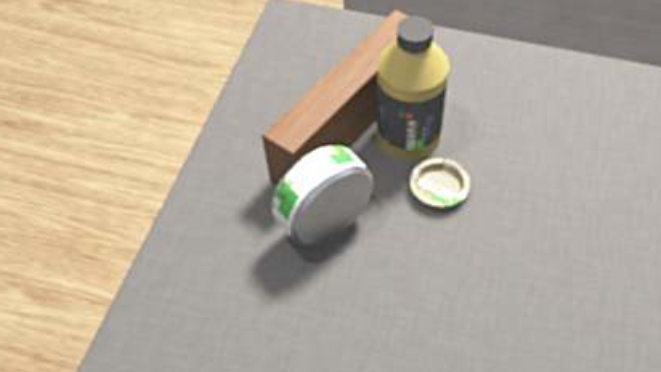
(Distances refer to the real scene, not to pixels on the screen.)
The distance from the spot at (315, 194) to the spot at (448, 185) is 15 centimetres.
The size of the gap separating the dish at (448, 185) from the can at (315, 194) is 4 centimetres.
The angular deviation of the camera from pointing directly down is 37 deg.
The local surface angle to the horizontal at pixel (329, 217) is 90 deg.
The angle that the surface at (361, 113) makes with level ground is 90 deg.
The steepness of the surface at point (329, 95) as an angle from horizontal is 0 deg.
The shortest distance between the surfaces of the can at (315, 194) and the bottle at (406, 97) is 5 centimetres.
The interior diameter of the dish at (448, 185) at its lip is 4 centimetres.
